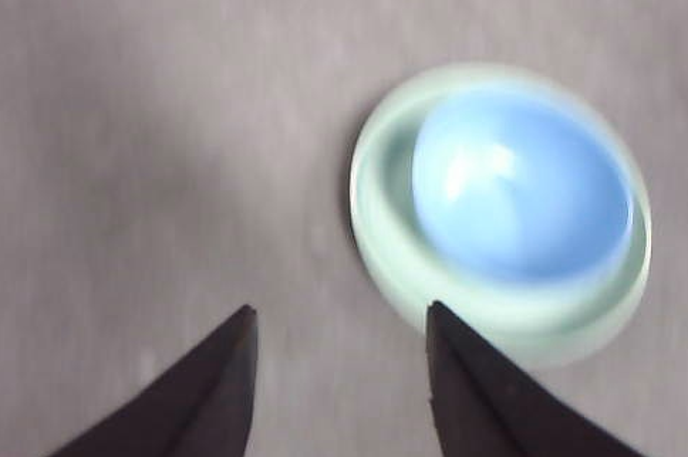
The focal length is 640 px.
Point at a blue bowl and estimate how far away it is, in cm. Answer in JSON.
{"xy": [522, 189], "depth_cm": 44.7}
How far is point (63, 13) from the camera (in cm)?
45.8
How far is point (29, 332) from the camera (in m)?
0.366
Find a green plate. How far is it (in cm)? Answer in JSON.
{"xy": [553, 324], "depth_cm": 41.7}
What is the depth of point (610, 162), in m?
0.416
